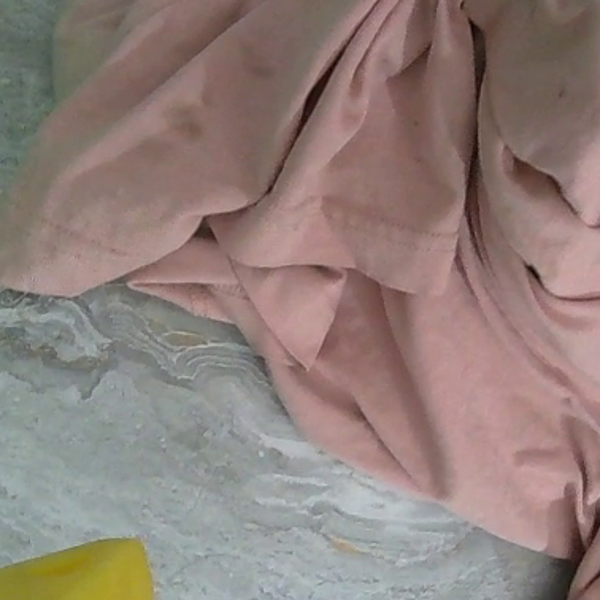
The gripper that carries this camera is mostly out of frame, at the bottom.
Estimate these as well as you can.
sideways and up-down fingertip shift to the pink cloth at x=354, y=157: Left by 0.3 inches; up by 1.4 inches
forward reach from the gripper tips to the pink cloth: 6.0 inches
